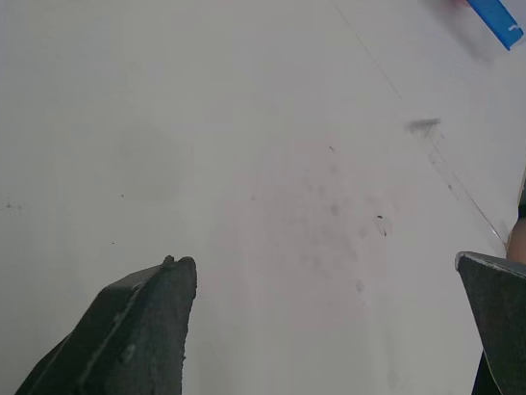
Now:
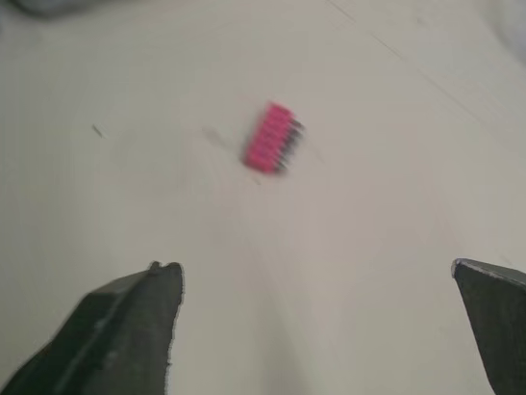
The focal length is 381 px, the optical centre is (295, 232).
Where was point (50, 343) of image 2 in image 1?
on the gripper
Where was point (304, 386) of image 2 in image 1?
[50, 192]
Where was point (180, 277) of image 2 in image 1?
on the gripper
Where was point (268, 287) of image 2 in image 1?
[18, 84]
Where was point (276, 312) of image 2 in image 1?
[25, 113]
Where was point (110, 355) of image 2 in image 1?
on the gripper
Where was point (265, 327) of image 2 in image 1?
[7, 124]
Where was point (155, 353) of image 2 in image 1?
on the gripper
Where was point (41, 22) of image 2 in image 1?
out of view
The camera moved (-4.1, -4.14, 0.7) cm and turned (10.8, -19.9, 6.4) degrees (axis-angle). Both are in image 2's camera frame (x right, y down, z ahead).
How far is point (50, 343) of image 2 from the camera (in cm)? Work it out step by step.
In image 1: it moves with the camera, so can't triangulate
Estimated depth ≈ 5.9 cm
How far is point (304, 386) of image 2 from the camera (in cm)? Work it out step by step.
In image 1: (50, 192)
Lens distortion: small
With the camera's turn undone = (50, 192) rotated by (-10.8, 19.9, -6.4) degrees = (209, 282)
Shift in y = 282 - 386 = -104 px
Pixels from centre = 282 - 232 = 50 px
Depth = (focal length × move down - pixels from centre × move ahead) / shift = (381 × (-4.14) - 50 × 0.7) / (-104) = (-1577.34 - 35) / (-104) = -1612.34 / (-104) = 15.5 cm
